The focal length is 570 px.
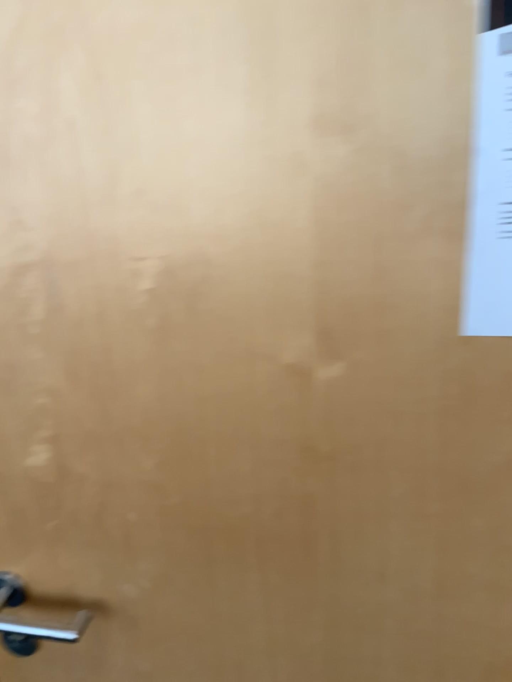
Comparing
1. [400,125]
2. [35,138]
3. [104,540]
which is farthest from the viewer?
[104,540]

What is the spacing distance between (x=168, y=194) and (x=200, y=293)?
0.10 m

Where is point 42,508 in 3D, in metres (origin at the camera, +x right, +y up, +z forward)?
(-0.26, -0.22, 0.72)

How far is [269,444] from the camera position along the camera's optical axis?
0.63 meters

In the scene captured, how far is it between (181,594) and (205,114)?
57 centimetres

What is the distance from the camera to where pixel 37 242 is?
23.8 inches

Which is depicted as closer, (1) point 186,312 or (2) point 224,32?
(2) point 224,32

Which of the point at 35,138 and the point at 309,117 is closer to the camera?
the point at 309,117

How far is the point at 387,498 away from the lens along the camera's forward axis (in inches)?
24.6

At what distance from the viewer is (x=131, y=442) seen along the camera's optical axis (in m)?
0.66

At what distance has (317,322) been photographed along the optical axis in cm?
57

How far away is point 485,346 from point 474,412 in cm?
7

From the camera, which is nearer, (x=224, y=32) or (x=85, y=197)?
(x=224, y=32)

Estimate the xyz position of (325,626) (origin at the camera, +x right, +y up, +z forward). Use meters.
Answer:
(0.09, -0.35, 0.70)

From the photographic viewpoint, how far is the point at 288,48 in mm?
499

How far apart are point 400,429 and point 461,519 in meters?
0.13

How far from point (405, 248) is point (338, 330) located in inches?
4.0

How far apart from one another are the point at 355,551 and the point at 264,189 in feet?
1.36

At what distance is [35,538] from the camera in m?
0.73

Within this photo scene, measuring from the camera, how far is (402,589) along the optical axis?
0.66 m

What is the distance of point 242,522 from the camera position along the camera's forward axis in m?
0.67

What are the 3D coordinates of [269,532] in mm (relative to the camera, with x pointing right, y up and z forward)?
(17, -232, 668)

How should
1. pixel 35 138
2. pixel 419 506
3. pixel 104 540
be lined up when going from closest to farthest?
pixel 35 138 → pixel 419 506 → pixel 104 540
